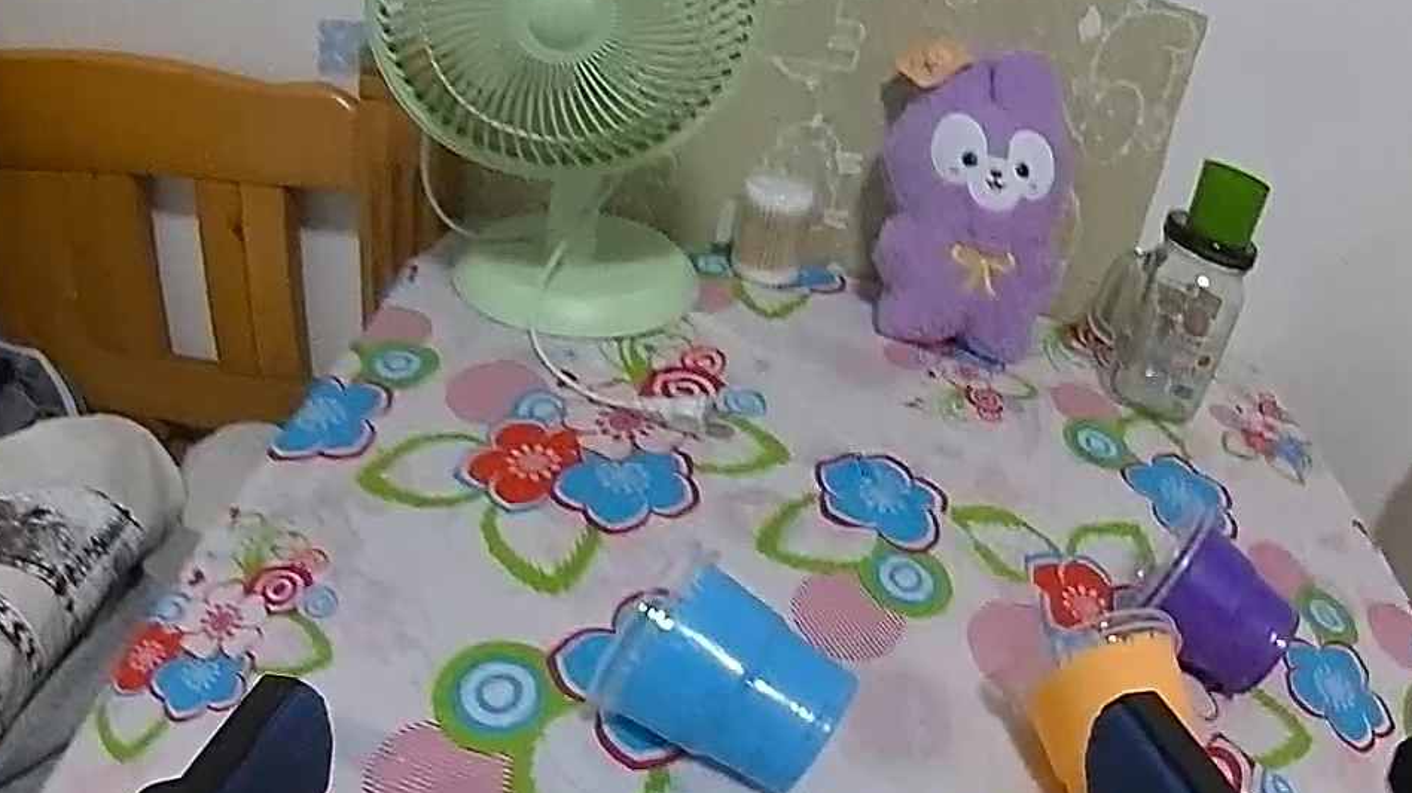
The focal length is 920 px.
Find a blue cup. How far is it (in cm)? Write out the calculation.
Location: (726, 694)
Edge pixels: (627, 620), (824, 745)
Size in the image = sqrt((824 - 627)^2 + (745 - 620)^2) = 233 px
Real size ≈ 8.3 cm
Depth = focal length * real size / size in the image = 920 * 8.3 / 233 = 32.8 cm
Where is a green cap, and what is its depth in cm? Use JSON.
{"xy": [1228, 206], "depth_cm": 53.6}
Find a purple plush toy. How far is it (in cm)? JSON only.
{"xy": [970, 197], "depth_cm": 59.8}
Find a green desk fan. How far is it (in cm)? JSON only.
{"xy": [569, 52], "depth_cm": 44.4}
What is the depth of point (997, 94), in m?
0.609
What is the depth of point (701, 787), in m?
0.327
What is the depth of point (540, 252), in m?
0.630
